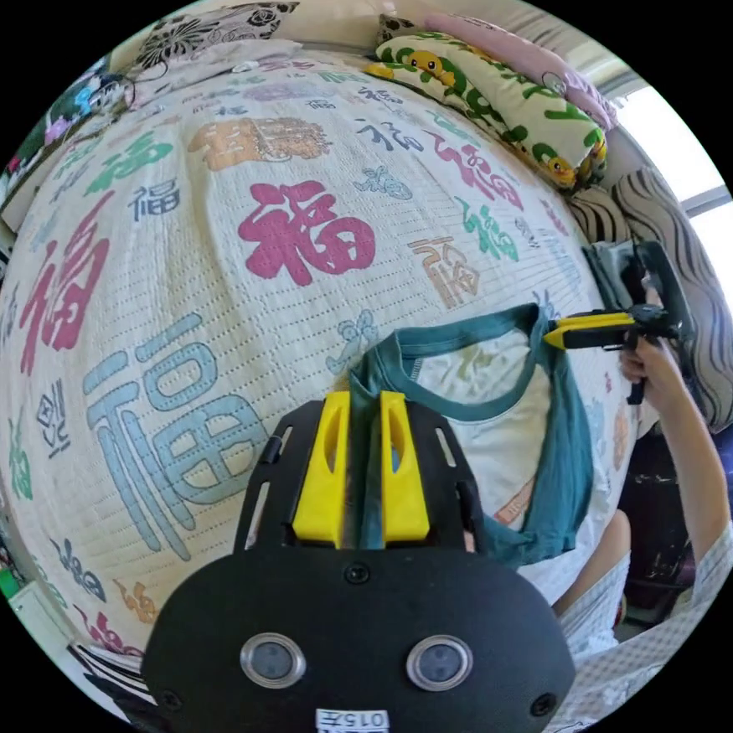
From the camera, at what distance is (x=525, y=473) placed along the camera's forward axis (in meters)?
0.224

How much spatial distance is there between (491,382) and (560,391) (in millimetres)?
144

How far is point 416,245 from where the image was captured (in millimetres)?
237

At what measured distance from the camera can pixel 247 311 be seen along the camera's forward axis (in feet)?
0.553

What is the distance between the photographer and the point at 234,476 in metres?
0.143

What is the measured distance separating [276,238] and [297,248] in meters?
0.023

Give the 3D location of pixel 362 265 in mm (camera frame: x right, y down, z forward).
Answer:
(-4, -94, 210)

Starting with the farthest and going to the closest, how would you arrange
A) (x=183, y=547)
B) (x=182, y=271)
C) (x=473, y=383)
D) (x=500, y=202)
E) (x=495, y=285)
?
(x=500, y=202)
(x=495, y=285)
(x=473, y=383)
(x=182, y=271)
(x=183, y=547)

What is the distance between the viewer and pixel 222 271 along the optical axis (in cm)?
16.6

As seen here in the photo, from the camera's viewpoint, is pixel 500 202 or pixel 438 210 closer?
pixel 438 210

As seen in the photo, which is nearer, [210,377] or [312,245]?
[210,377]

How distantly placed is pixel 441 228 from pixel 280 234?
0.189 m

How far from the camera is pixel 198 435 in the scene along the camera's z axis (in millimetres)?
141

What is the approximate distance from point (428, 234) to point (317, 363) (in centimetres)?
19.9

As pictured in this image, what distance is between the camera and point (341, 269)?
203mm

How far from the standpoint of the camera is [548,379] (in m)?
0.258

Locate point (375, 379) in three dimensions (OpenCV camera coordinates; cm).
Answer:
(0.7, 0.9, 17.5)

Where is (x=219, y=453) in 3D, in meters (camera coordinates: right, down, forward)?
(-0.107, 0.061, 0.143)

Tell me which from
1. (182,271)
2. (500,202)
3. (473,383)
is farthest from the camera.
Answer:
(500,202)

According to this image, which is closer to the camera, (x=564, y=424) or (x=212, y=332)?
(x=212, y=332)

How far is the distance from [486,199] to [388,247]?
0.262 m

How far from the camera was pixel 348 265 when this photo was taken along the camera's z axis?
0.206m

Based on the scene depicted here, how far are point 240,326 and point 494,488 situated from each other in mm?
286
